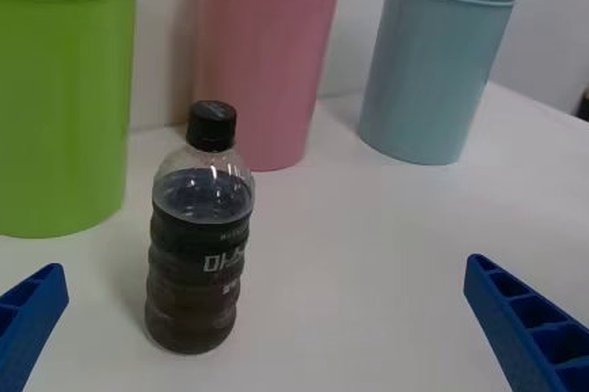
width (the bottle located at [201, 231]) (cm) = 6.5
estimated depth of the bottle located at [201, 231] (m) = 0.335
